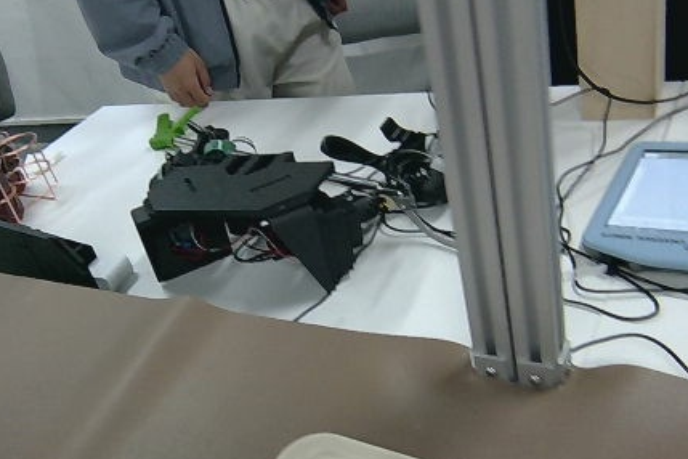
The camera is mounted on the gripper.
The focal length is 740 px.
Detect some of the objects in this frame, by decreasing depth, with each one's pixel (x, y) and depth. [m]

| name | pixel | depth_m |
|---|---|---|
| green plastic part | [165, 134] | 1.427 |
| black electronic device | [204, 199] | 0.911 |

